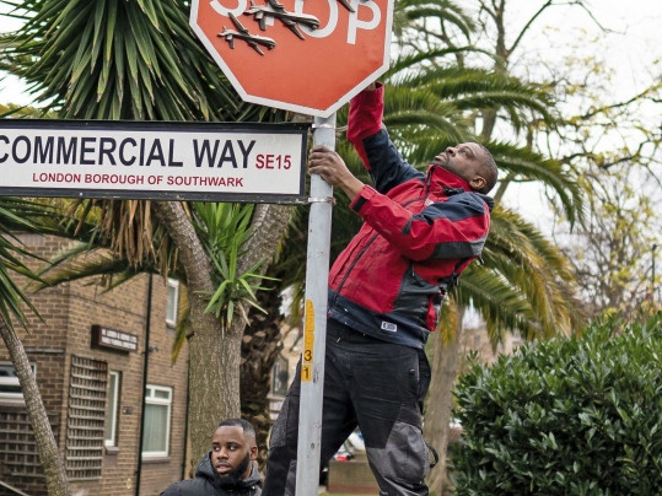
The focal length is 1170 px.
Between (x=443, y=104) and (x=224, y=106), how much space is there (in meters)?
4.17

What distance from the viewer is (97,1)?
8575 millimetres

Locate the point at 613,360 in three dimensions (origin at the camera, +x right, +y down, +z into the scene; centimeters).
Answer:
(200, 80, 841)

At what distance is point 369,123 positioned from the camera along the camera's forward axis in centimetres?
449

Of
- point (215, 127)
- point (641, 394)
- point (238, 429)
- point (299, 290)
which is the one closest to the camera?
point (215, 127)

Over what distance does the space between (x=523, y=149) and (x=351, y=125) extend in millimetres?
9963

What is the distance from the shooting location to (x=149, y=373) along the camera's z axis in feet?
72.0

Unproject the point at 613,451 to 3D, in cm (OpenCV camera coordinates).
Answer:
(196, 142, 825)

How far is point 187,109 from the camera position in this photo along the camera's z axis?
8.98 meters

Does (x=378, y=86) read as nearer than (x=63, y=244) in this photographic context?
Yes

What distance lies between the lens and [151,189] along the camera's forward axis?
163 inches

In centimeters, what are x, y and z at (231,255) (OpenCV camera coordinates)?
(-82, 7, 955)

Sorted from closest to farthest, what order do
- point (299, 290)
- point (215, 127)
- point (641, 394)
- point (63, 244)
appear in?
point (215, 127) < point (641, 394) < point (299, 290) < point (63, 244)

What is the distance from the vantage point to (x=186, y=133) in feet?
13.7

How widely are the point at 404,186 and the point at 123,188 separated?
1158 mm

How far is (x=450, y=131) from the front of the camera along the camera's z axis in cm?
1241

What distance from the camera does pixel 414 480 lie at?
13.7ft

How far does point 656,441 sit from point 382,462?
4.43 metres

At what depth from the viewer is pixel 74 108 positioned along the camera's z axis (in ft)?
27.6

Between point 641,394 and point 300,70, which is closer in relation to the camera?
point 300,70

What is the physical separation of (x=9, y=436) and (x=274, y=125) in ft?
44.9

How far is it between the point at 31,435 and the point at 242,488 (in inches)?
490

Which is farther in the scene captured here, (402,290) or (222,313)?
(222,313)
